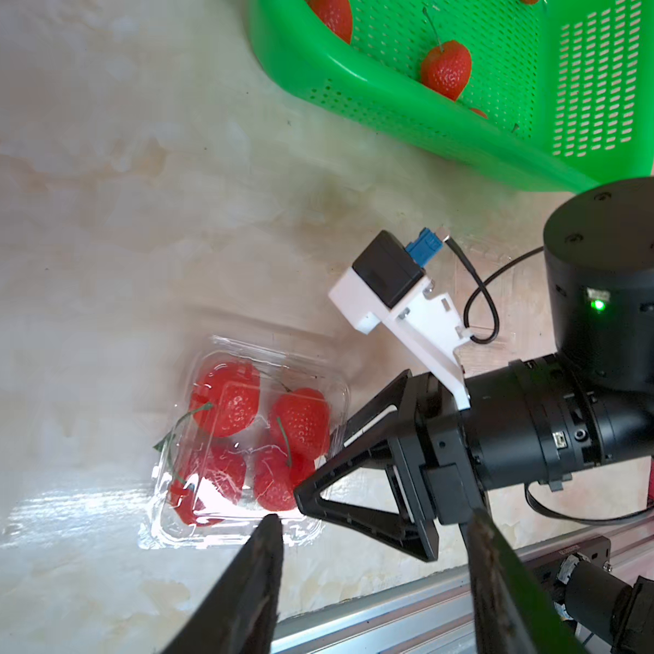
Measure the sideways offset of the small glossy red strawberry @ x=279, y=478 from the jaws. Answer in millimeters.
54 millimeters left
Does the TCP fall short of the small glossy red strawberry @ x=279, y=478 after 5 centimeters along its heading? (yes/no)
yes
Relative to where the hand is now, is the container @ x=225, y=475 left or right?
left
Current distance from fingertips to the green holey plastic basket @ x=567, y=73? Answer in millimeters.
442 millimeters
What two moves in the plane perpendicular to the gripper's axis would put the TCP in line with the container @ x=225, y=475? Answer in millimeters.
81 millimeters left, 76 millimeters down
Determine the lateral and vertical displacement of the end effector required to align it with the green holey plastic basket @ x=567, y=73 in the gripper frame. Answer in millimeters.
199 millimeters right, 130 millimeters up
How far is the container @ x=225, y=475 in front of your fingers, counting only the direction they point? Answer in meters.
0.084 meters
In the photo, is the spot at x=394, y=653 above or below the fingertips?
below
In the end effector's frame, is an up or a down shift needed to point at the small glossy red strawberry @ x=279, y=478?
down
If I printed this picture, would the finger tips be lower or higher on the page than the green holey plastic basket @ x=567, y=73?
lower
